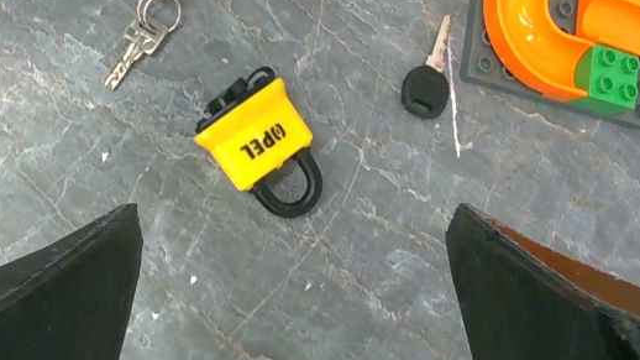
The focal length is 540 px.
(1) If the image were rotated 180 degrees, which side would the grey baseplate be on, left or right?
(A) right (B) left
Solution: B
(2) If the robot's rightward approach in the camera view was meant to end in line with the grey baseplate, which error did it make, stopped short or overshot?
(A) stopped short (B) overshot
Solution: A
(3) If you ran np.fliplr on the photo, which side would the black-headed key near 428,82 appear on, left or right?
(A) right (B) left
Solution: B
(4) If you nudge a selection box from the black-headed key near 428,82 to the yellow padlock on this image using arrow keys, do you press left or right?
(A) right (B) left
Solution: B
(5) If the gripper ignored the item closer to the image's top edge, which of the grey baseplate or the black-headed key near 428,82 would it pick?
(A) the black-headed key (B) the grey baseplate
Solution: A
